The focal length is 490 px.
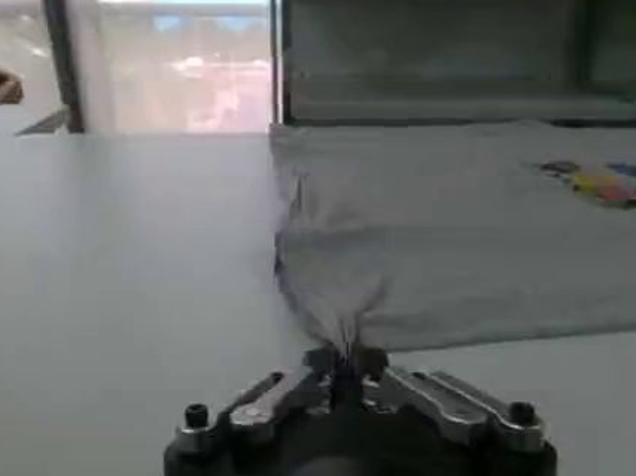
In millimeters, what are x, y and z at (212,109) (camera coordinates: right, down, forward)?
(-365, -445, 1698)

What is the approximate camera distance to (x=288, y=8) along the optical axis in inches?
38.48

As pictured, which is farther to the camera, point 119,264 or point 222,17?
point 222,17

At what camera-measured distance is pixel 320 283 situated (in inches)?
11.17

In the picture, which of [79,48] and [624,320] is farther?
[79,48]

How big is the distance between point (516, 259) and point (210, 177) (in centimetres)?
28.0

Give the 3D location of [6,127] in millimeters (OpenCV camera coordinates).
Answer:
(-404, -144, 631)

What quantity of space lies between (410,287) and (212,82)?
154.4cm

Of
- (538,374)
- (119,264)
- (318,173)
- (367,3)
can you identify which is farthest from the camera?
(367,3)

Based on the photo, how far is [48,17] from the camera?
1.549 metres

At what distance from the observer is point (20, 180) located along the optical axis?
1.454ft

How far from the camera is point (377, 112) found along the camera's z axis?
1.160m

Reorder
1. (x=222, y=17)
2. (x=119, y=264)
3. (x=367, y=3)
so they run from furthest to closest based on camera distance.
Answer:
(x=222, y=17) → (x=367, y=3) → (x=119, y=264)

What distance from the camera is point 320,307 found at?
10.23 inches

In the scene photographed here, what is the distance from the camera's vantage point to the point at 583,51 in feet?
4.938

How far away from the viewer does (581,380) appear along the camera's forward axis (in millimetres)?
218

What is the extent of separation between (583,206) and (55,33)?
1696mm

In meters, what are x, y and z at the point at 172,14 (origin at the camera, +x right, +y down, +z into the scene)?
(-0.469, -0.720, 1.573)

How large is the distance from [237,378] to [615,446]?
151 mm

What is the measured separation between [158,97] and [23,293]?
1.544m

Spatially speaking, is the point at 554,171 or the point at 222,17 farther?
the point at 222,17

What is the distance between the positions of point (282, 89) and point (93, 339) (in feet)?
2.865

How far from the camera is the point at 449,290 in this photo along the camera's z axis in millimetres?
282
